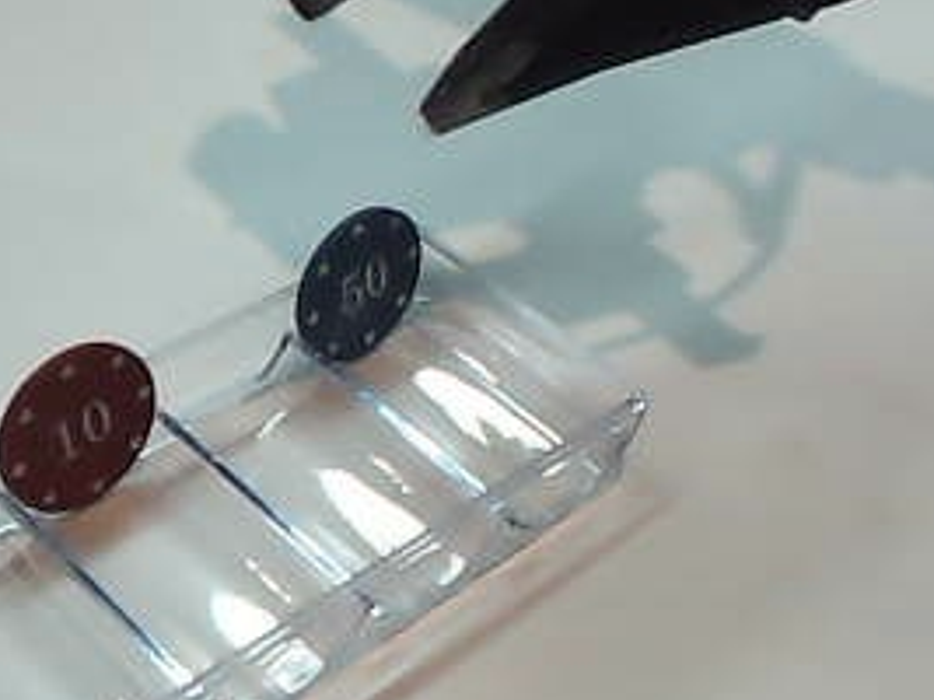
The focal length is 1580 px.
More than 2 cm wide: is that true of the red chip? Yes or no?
Yes.
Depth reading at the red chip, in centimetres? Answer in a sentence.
Measured from the camera, the red chip is 31.7 cm away.
